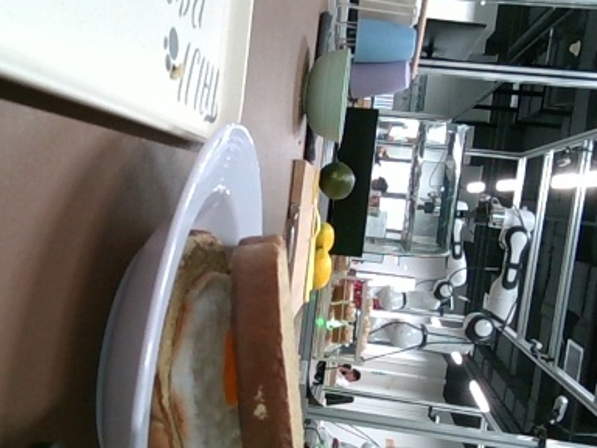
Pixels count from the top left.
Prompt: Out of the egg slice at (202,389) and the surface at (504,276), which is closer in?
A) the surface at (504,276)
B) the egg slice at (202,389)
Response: B

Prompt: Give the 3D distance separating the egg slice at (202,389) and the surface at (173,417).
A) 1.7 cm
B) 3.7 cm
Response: A

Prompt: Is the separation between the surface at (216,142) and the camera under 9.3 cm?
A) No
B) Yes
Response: A

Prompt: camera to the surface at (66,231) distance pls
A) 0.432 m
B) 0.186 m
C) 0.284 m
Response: B

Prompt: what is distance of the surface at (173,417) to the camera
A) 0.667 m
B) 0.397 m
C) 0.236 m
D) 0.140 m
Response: C

